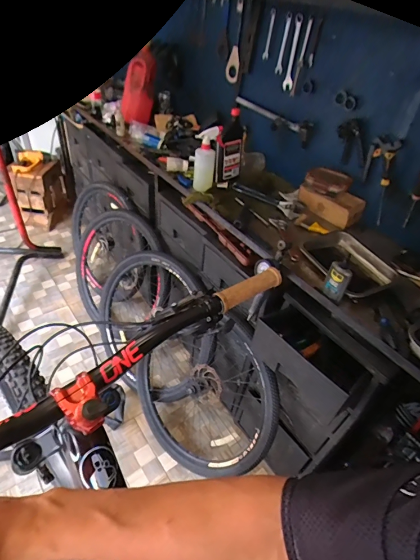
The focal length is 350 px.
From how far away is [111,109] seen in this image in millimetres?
1757

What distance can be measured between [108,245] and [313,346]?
1.295 meters

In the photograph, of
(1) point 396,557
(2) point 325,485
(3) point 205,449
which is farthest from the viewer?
(3) point 205,449

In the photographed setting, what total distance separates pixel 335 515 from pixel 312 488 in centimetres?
3.8

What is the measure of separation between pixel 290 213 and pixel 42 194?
190.4 cm

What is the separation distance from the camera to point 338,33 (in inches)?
41.74

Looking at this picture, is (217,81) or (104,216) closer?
(217,81)

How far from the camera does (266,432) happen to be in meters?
1.142

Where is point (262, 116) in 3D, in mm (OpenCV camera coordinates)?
(203, -636, 1364)

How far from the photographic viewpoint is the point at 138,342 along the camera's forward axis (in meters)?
0.518

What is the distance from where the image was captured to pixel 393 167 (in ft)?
3.288

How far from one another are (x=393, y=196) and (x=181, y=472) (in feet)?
4.024

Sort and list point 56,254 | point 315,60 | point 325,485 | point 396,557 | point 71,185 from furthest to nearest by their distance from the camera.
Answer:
point 71,185, point 56,254, point 315,60, point 325,485, point 396,557

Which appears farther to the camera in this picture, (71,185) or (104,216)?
(71,185)

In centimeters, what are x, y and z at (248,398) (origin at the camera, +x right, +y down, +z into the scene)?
(14.3, 44.1, 130.0)

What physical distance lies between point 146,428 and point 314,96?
1418mm

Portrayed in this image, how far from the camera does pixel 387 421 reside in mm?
1366

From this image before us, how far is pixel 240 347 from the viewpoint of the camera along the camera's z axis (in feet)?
4.220

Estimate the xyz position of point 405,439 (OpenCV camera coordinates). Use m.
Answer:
(0.725, 0.589, 1.295)

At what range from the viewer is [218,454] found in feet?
4.459

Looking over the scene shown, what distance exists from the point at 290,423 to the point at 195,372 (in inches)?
15.75

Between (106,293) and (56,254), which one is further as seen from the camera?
(56,254)

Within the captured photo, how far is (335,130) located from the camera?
43.36 inches
